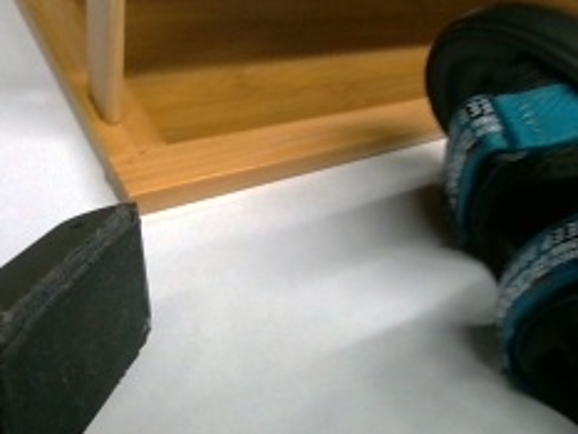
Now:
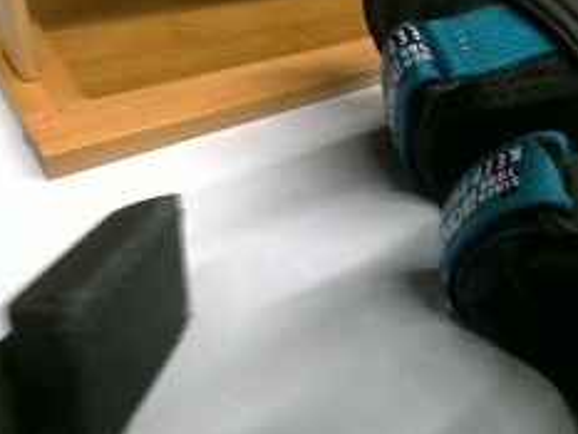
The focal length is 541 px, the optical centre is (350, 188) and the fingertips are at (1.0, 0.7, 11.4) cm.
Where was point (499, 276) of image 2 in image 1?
[562, 336]
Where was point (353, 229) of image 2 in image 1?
[407, 282]
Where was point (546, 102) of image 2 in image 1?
out of view
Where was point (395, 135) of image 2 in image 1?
[455, 196]
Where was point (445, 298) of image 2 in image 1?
[503, 354]
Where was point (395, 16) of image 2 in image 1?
[455, 86]
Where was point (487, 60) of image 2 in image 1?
[550, 134]
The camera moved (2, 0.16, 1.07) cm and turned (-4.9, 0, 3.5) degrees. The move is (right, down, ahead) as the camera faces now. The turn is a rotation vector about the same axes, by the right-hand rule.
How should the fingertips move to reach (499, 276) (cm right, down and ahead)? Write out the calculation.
In image 1: (562, 336)
Lens distortion: small
With the camera's turn undone = (562, 336) rotated by (4.9, 0, -3.5) degrees = (565, 274)
Disparity in x = 565 - 499 = 66 px
Pixels from centre = 565 - 350 = 215 px
Depth = (focal length × move right - pixels from centre × move ahead) / disparity = (541 × 2 - 215 × 1.07) / 66 = (1082 - 230.05) / 66 = 851.95 / 66 = 12.9 cm
Right of the camera = (x - centre x) × depth / focal length = (499 - 350) × 12.9 / 541 = 3.6 cm
Down from the camera = (y - centre y) × depth / focal length = (276 - 188) × 12.9 / 541 = 2.1 cm
From the fingertips = (right, down, depth) - fingertips = (3.6, 2.1, 12.9) - (1.0, 0.7, 11.4) = (2.6, 1.4, 1.5) cm
Between the fingers? maybe
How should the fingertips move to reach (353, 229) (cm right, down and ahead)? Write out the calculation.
In image 1: (407, 282)
Lens distortion: small
With the camera's turn undone = (407, 282) rotated by (4.9, 0, -3.5) degrees = (411, 231)
Disparity in x = 411 - 353 = 58 px
Pixels from centre = 411 - 350 = 61 px
Depth = (focal length × move right - pixels from centre × move ahead) / disparity = (541 × 2 - 61 × 1.07) / 58 = (1082 - 65.27) / 58 = 1016.73 / 58 = 17.5 cm
Right of the camera = (x - centre x) × depth / focal length = (353 - 350) × 17.5 / 541 = 0.1 cm
Down from the camera = (y - centre y) × depth / focal length = (229 - 188) × 17.5 / 541 = 1.3 cm
From the fingertips = (right, down, depth) - fingertips = (0.1, 1.3, 17.5) - (1.0, 0.7, 11.4) = (-0.9, 0.6, 6.1) cm
Between the fingers? no
